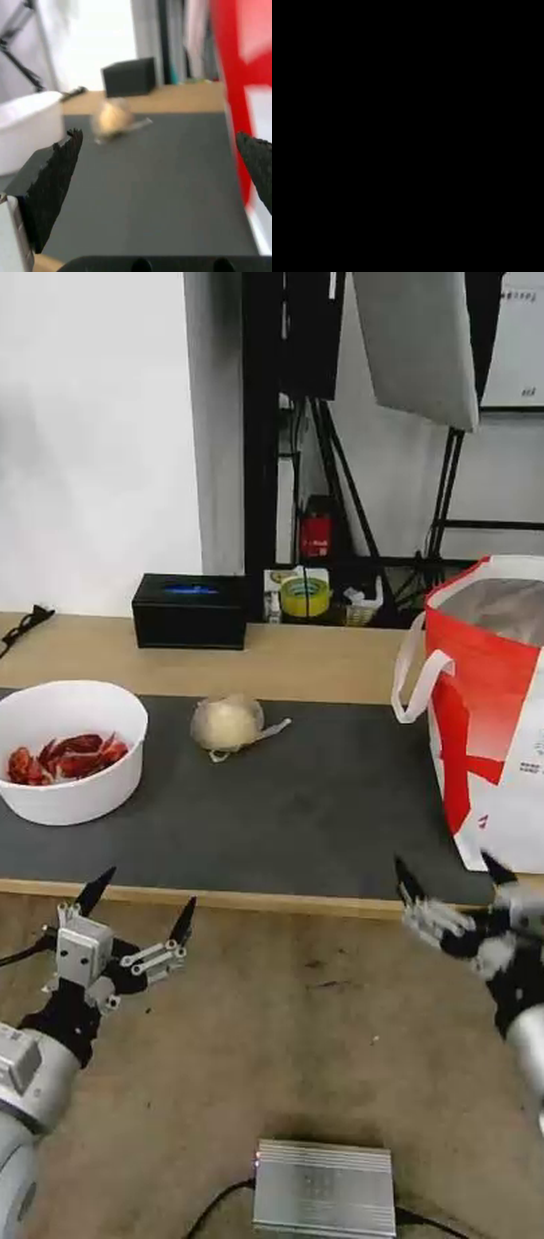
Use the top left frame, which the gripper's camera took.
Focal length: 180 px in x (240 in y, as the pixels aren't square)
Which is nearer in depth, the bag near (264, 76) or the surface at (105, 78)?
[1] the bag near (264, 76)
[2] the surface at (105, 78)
[1] the bag near (264, 76)
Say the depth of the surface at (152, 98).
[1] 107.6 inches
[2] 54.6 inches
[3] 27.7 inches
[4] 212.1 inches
[3] 27.7 inches
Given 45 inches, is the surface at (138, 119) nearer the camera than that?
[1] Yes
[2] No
[1] Yes
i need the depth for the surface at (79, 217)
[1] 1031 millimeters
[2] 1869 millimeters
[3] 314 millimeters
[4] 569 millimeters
[3] 314 millimeters
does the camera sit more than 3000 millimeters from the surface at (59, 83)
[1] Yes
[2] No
[2] No
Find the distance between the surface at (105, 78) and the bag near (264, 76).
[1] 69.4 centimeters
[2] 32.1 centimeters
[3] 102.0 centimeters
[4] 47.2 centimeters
[1] 69.4 centimeters
